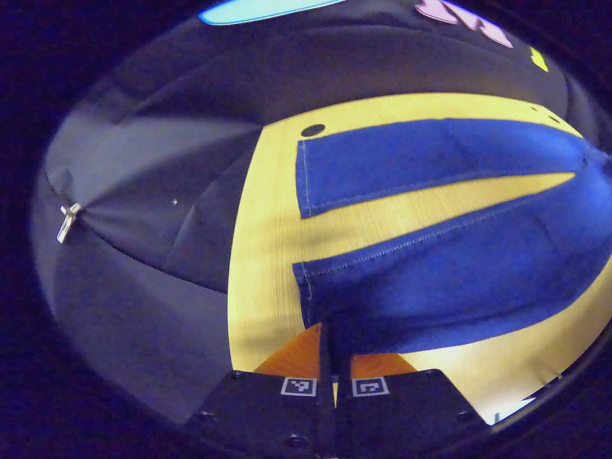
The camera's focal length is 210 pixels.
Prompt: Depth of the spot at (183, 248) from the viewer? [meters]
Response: About 0.454 m from the camera.

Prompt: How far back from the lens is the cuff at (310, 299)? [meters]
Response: The depth is 0.185 m.

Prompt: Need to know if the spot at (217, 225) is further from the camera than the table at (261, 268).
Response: yes

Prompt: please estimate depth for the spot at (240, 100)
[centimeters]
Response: Close to 36.5 cm.

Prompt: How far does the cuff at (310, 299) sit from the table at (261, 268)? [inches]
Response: I'd say 3.1 in.

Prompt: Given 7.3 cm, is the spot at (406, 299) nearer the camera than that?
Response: no

